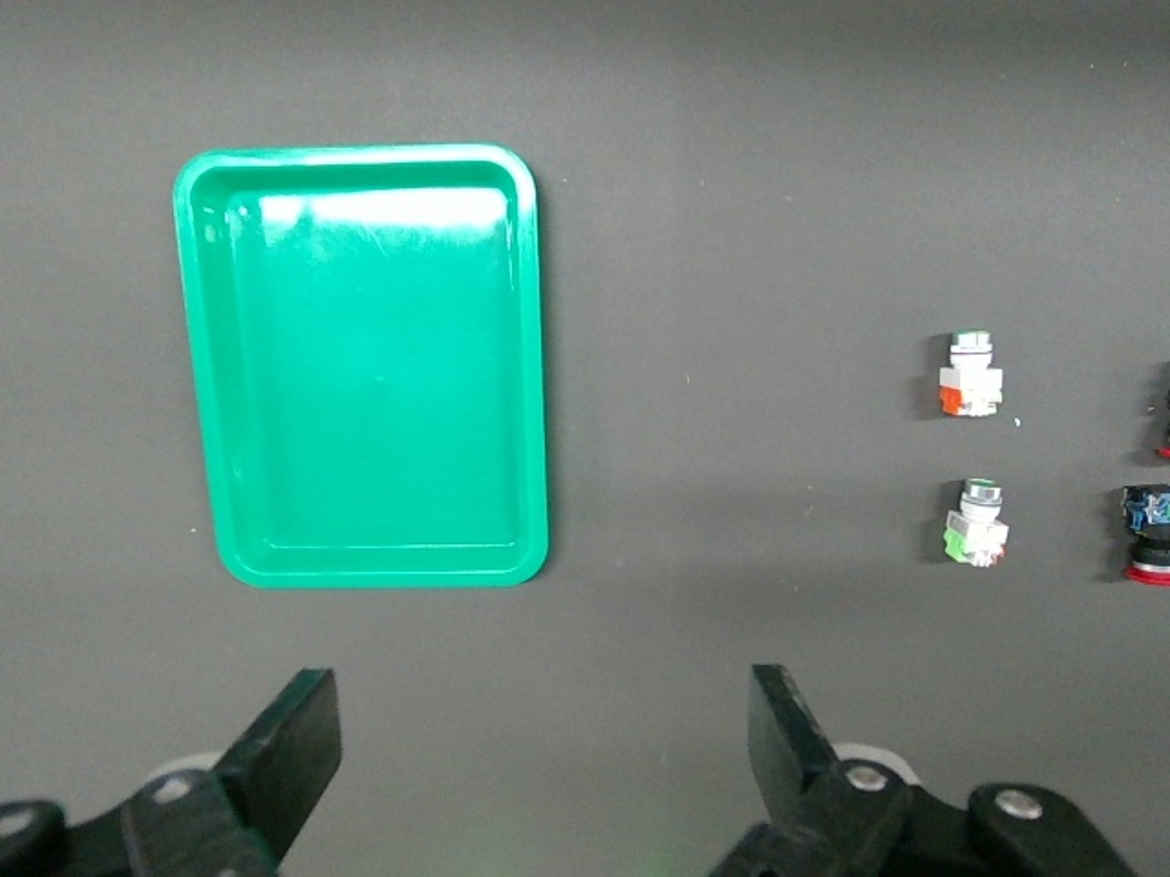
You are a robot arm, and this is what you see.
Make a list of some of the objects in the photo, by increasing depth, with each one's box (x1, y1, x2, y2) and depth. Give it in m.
small white plastic part: [940, 329, 1002, 417]; 0.516 m
green plastic tray: [174, 144, 548, 588]; 0.549 m

